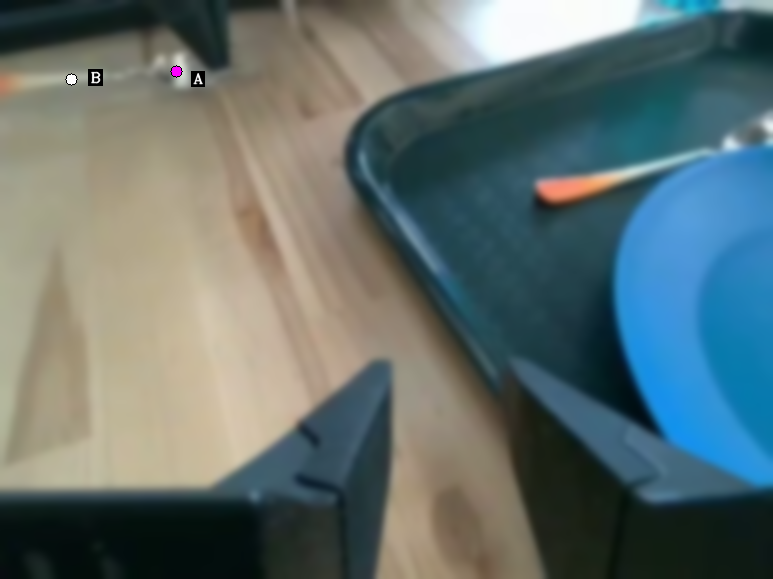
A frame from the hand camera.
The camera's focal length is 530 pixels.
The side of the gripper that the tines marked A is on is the left.
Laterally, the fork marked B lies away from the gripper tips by 10 inches left.
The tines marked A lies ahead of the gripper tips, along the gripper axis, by 13 inches.
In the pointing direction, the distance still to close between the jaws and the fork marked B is 13 inches.
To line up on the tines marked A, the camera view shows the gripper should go up.
